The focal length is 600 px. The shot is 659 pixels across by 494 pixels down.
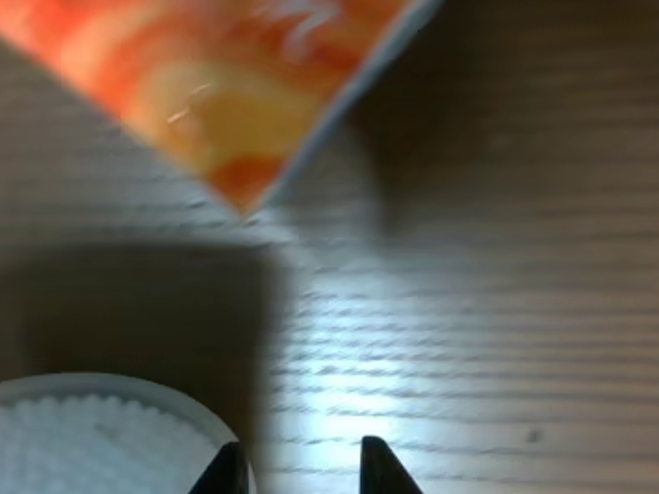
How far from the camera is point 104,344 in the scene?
13.4 centimetres

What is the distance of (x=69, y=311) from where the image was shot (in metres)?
0.131

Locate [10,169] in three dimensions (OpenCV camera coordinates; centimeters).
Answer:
(-6.6, -1.6, 12.0)

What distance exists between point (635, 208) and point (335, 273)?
0.191 feet

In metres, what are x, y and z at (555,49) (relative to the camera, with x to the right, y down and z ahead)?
(0.039, -0.034, 0.107)

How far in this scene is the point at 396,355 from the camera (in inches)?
5.15

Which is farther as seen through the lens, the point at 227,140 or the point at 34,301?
the point at 34,301

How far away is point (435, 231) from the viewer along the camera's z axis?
0.120m

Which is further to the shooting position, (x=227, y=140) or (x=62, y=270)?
(x=62, y=270)

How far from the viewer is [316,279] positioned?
0.411 feet

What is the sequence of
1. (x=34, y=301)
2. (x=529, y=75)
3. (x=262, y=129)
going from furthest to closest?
(x=34, y=301) → (x=529, y=75) → (x=262, y=129)

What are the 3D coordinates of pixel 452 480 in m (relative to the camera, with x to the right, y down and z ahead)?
(0.029, 0.055, 0.142)

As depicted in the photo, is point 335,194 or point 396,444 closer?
point 335,194

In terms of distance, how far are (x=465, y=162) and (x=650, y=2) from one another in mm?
39

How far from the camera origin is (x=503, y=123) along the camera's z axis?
0.112 metres

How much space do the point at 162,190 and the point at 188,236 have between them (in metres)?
0.011

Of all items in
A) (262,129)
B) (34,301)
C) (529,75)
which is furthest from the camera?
(34,301)

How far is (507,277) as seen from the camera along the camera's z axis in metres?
0.123

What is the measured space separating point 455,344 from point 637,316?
36mm

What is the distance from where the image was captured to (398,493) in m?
0.079

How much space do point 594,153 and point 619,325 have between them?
37 mm

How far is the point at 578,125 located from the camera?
112 millimetres

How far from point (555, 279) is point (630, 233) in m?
0.016
